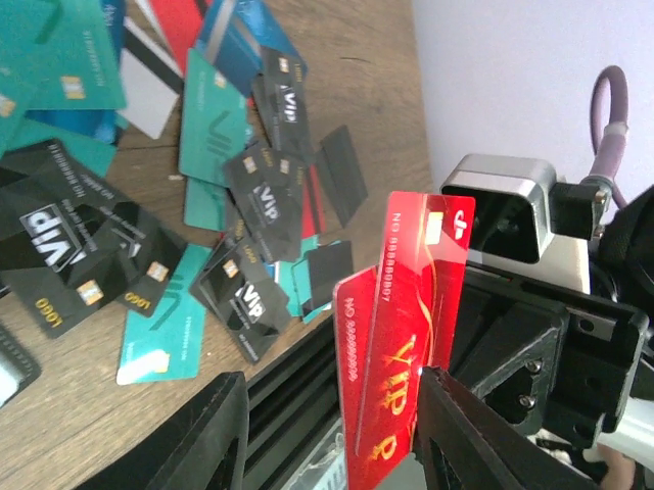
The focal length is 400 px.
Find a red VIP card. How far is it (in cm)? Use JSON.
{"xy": [427, 229], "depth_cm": 13.1}
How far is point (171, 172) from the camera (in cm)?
25.0
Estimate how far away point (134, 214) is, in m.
0.228
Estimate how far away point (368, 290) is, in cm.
11.7
